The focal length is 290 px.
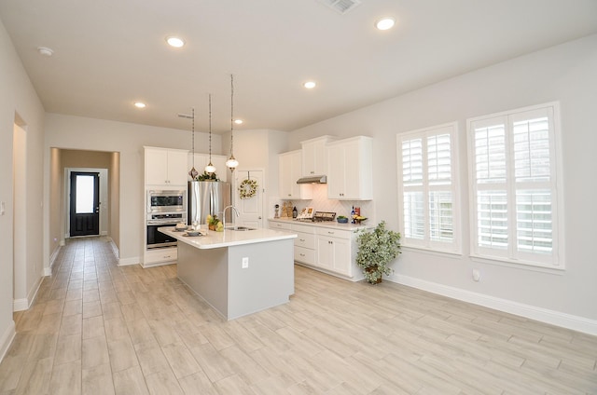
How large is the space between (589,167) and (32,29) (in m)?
5.49

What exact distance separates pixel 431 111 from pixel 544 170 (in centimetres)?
156

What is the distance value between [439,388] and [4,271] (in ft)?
12.5

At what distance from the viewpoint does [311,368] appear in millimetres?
2361

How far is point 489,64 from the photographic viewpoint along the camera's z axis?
11.4ft

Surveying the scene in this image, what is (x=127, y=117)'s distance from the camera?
562 cm

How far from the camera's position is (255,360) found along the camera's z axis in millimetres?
2488

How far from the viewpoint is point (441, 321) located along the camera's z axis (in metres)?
3.18

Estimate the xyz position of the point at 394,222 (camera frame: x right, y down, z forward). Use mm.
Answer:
(1509, 390, 4582)

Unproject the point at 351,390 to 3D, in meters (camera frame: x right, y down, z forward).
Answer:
(0.38, 1.39, 2.08)

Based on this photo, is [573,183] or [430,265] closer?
[573,183]

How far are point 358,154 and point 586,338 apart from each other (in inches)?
133

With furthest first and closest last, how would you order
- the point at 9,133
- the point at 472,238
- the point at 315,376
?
the point at 472,238, the point at 9,133, the point at 315,376

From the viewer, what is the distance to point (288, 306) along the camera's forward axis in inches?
145

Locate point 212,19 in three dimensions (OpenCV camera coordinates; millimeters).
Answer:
(-758, -1569, 2551)

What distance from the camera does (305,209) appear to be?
632 cm

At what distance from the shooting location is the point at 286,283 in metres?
3.82

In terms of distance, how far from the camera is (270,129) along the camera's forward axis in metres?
6.62

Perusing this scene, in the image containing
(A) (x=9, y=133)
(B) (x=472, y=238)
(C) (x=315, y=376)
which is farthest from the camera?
(B) (x=472, y=238)

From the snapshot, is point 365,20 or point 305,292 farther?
point 305,292

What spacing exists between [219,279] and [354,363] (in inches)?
71.1

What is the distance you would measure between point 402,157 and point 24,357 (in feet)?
15.9
